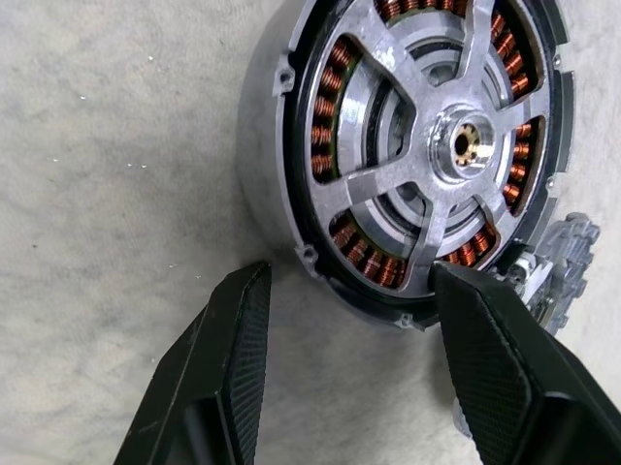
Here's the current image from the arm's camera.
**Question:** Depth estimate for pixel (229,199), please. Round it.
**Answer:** about 0.09 meters

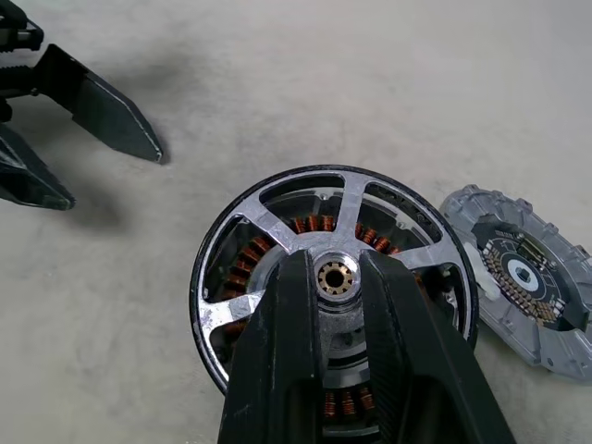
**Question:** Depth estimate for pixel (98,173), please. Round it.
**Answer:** about 0.17 meters

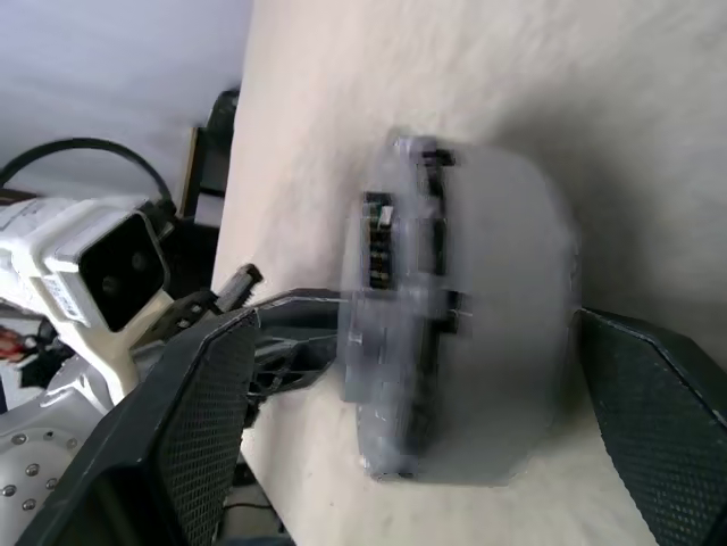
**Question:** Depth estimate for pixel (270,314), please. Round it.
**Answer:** about 0.17 meters

